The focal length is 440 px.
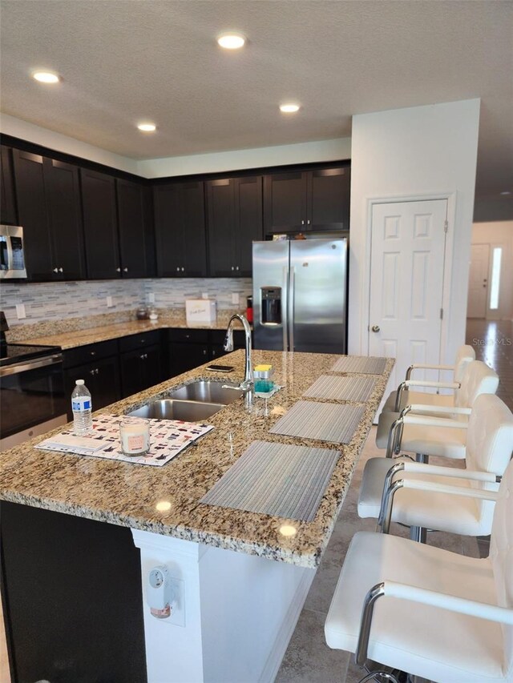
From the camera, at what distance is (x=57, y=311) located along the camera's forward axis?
4.15m

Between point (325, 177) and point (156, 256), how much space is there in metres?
2.09

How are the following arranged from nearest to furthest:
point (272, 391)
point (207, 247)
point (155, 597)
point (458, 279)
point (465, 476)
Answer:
point (155, 597)
point (465, 476)
point (272, 391)
point (458, 279)
point (207, 247)

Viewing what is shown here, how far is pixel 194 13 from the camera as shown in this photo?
6.89 feet

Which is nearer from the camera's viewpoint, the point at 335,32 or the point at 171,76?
the point at 335,32

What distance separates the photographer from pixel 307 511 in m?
1.01

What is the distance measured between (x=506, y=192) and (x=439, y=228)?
14.7 feet

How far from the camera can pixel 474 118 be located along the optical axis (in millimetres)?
3342

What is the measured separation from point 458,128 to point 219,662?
3.76m

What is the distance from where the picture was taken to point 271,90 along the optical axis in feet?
9.86

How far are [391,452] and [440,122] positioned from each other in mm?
2773

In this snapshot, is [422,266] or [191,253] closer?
[422,266]

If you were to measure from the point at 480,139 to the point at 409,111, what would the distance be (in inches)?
51.8

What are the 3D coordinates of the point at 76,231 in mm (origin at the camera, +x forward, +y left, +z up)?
(3898, 1605, 987)

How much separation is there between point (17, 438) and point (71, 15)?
2560 millimetres

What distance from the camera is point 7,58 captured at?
2490 mm

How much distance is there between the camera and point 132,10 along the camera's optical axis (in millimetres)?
2061

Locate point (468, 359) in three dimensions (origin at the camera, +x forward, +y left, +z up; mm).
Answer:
(2422, -1175, -98)

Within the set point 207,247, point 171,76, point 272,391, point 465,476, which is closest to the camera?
point 465,476

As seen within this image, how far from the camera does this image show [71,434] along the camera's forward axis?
4.97 ft

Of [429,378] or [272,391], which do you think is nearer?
[272,391]

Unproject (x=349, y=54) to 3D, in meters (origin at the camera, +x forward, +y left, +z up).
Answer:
(2.52, -0.54, 1.66)

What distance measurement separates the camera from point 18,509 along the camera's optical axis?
1269 mm
